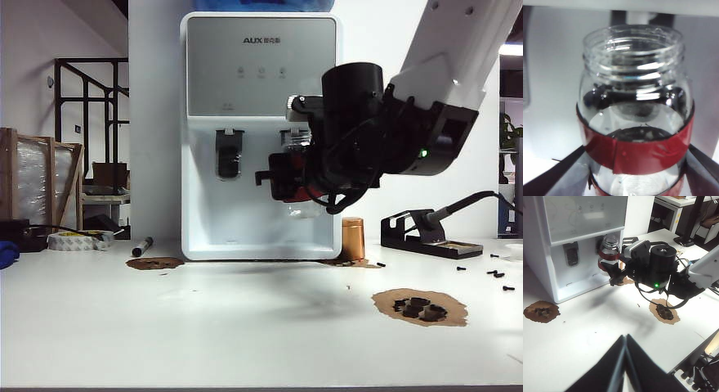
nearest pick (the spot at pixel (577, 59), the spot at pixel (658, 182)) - The spot at pixel (658, 182).
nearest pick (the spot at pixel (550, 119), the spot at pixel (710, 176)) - The spot at pixel (710, 176).
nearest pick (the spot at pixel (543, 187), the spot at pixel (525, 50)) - The spot at pixel (543, 187).
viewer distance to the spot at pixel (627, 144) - 6.8 cm.
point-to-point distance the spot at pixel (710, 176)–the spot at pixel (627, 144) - 3.3 cm.
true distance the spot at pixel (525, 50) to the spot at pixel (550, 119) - 6.9 cm.
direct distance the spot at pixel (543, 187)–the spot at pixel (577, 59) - 8.4 cm.
